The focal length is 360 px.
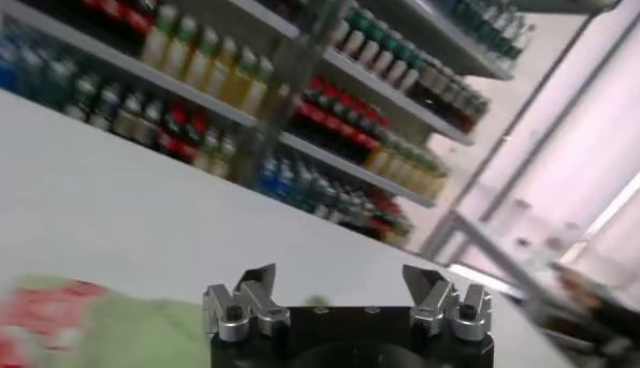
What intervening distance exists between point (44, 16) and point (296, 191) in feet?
3.295

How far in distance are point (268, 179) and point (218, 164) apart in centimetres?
20.9

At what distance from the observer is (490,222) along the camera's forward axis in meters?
2.731

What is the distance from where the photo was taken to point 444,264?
289.4cm

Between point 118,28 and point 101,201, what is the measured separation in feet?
3.335

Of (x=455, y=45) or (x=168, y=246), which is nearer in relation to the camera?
(x=168, y=246)

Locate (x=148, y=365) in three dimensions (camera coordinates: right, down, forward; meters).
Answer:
(-0.118, 0.125, 0.240)

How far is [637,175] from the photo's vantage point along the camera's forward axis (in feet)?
9.294

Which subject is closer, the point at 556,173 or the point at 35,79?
the point at 35,79

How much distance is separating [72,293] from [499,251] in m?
1.395

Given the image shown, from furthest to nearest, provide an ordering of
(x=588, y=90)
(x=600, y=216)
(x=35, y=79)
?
(x=600, y=216) → (x=588, y=90) → (x=35, y=79)

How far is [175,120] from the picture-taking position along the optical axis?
1282 mm

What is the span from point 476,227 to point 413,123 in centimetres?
69.1

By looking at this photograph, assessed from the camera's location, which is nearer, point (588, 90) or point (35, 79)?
point (35, 79)

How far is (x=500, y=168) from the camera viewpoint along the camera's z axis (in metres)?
2.584

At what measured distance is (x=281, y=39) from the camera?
152.3 centimetres

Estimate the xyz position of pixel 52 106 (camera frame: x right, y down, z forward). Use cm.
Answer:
(-87.2, -25.1, 114.0)

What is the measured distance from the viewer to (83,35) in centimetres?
107.0

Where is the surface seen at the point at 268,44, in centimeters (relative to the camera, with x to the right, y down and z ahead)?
(-22.0, -60.2, 153.5)

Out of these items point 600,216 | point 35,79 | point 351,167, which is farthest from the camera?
point 600,216

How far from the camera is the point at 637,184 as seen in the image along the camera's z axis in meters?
2.832

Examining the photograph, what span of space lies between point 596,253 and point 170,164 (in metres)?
3.614

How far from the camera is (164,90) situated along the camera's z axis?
1415 millimetres
